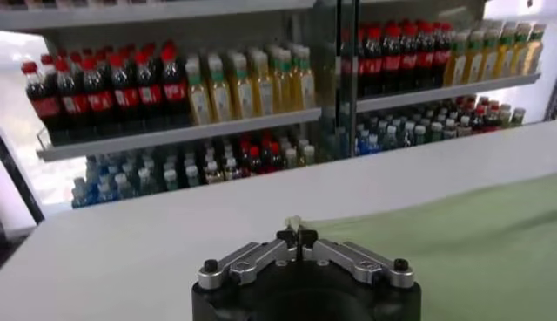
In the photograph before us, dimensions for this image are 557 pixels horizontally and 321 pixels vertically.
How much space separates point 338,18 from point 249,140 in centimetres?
50.6

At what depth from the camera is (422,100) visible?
3.617 feet

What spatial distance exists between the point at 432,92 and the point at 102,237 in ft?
3.79

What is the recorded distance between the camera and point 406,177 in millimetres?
432

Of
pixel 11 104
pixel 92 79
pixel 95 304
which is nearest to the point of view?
pixel 95 304

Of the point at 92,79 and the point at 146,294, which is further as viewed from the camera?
the point at 92,79

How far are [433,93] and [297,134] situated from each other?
55.1cm

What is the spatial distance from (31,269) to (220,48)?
1024 millimetres

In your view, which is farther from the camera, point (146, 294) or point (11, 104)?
point (11, 104)

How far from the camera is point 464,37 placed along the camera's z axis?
3.502ft

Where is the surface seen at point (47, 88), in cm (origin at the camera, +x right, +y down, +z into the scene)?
(-65.3, -21.6, 80.3)

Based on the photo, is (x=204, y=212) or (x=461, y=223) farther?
(x=204, y=212)

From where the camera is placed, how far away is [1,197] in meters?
1.45

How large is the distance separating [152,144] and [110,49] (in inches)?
16.21

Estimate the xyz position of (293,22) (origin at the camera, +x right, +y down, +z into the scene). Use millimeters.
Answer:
(62, -590, 1186)

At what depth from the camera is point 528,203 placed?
359 mm

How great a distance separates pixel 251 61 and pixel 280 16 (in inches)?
14.93

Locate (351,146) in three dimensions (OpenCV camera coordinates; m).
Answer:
(0.246, -0.062, 0.977)

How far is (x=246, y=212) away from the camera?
385 millimetres

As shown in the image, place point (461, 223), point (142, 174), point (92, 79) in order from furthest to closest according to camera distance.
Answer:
point (142, 174) → point (92, 79) → point (461, 223)

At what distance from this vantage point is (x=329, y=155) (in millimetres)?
1038

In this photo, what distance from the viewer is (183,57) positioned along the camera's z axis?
3.301 feet

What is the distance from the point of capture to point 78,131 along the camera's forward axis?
2.859 feet
